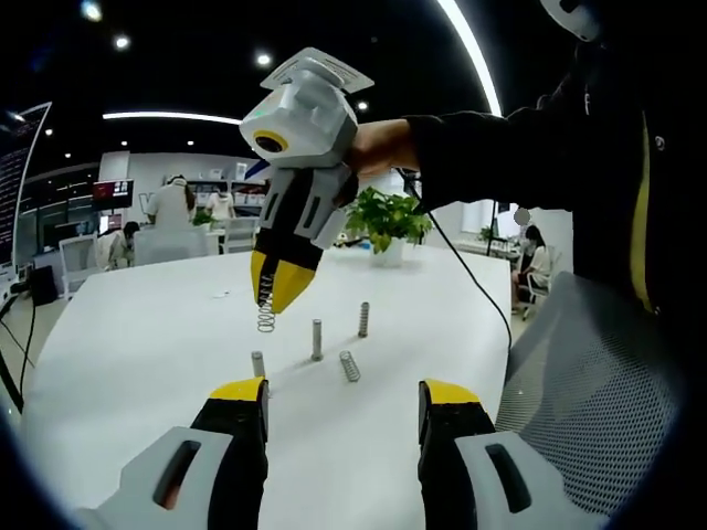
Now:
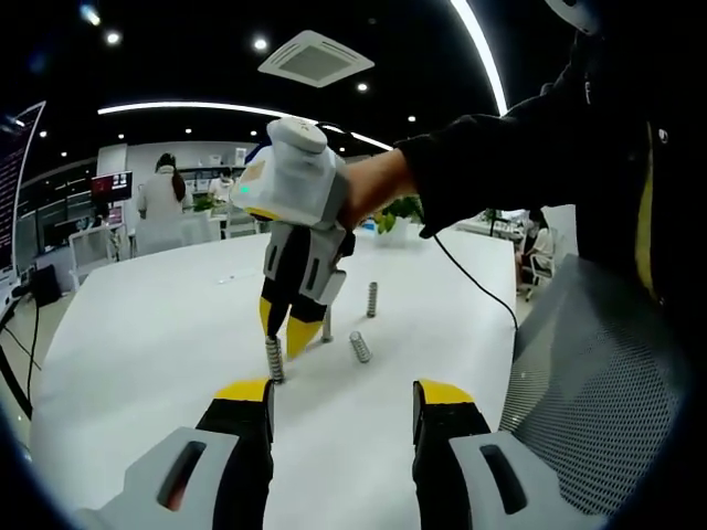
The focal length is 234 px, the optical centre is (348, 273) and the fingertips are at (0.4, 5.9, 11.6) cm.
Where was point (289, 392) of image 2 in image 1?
[279, 407]
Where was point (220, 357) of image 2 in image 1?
[211, 370]
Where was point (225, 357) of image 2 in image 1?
[216, 370]
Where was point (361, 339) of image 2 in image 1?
[351, 358]
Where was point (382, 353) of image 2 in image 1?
[373, 373]
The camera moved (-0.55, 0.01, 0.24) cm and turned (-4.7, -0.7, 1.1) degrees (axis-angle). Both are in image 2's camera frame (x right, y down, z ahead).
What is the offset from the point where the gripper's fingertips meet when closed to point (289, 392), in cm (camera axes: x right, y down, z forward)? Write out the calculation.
In image 1: (279, 407)
Lens distortion: too large to triangulate
Estimated depth ≈ 21.4 cm
Right of the camera ≈ -6.1 cm
Down from the camera ≈ 12.4 cm
From the fingertips = (right, down, depth) − fingertips = (-6.1, 12.4, 21.4) − (0.4, 5.9, 11.6) = (-6.5, 6.5, 9.8) cm
Would the fingertips close on that exact spot? no
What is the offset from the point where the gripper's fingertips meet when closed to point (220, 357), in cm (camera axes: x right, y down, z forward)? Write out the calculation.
In image 1: (211, 370)
Lens distortion: too large to triangulate
Estimated depth ≈ 25.3 cm
Right of the camera ≈ -16.4 cm
Down from the camera ≈ 10.8 cm
From the fingertips = (right, down, depth) − fingertips = (-16.4, 10.8, 25.3) − (0.4, 5.9, 11.6) = (-16.8, 4.9, 13.7) cm
Would the fingertips close on that exact spot? no
